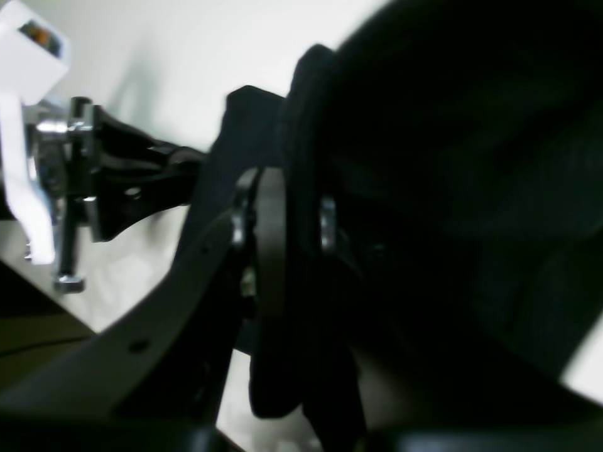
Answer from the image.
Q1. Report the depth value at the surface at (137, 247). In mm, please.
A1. 320 millimeters

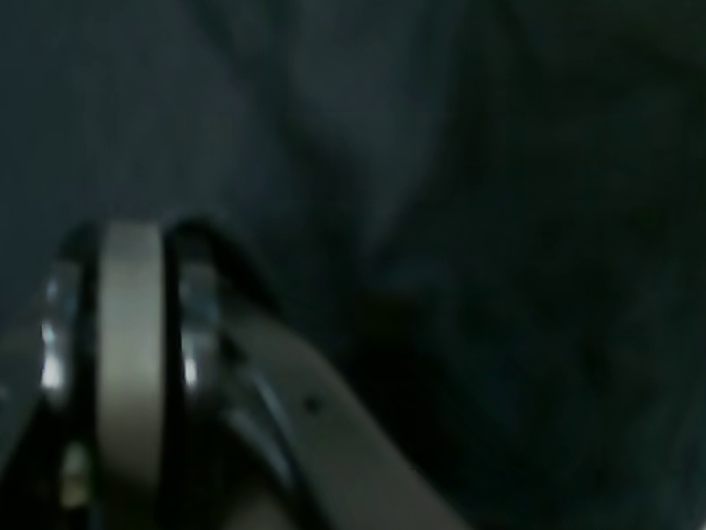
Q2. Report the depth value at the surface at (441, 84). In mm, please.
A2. 202 millimeters

